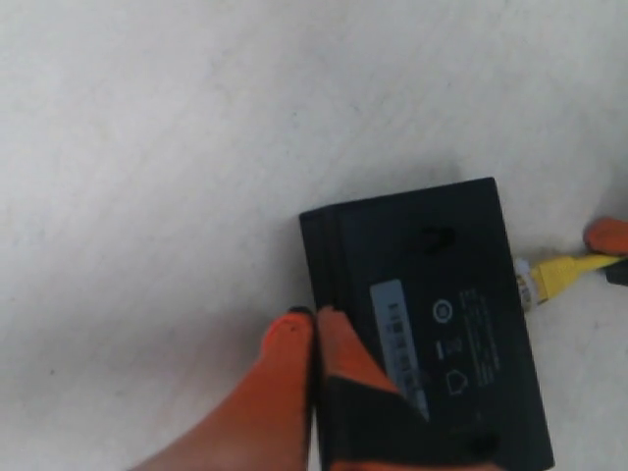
1. Figure out whether the spot at 345,78 or the spot at 79,323 is nearer the camera.
spot at 79,323
2. Tell me the distance from the camera to the spot at 501,40. Report lengths in cm.
17.7
3. What is the depth separation between the spot at 227,443 and the spot at 195,69, the farther of the two? Report lengths in cm.
7.0
4. what is distance of the spot at 530,272 to the camera
Report lengths in cm.
14.3
